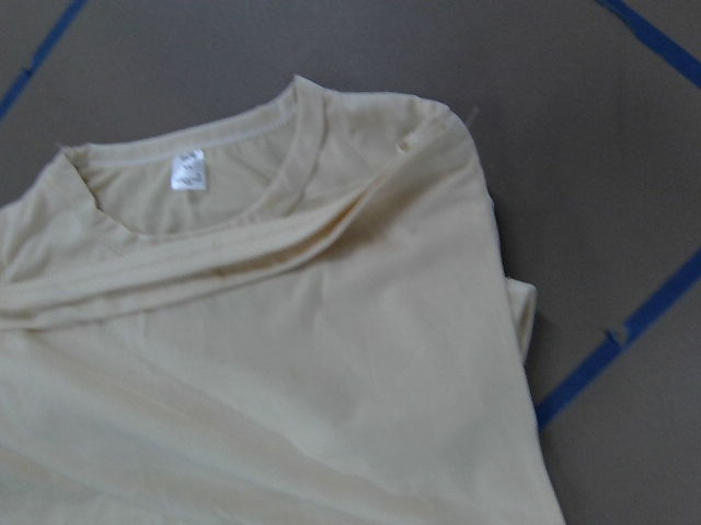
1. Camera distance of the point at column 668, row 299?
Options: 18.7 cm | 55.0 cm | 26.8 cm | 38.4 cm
26.8 cm
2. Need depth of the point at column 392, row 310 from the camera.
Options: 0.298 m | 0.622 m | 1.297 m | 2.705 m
0.298 m
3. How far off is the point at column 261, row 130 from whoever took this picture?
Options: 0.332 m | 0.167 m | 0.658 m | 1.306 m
0.332 m
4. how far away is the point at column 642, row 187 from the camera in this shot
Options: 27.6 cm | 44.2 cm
27.6 cm
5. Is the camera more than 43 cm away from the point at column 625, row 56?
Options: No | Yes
No
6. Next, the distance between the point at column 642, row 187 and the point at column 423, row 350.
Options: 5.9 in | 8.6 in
5.9 in
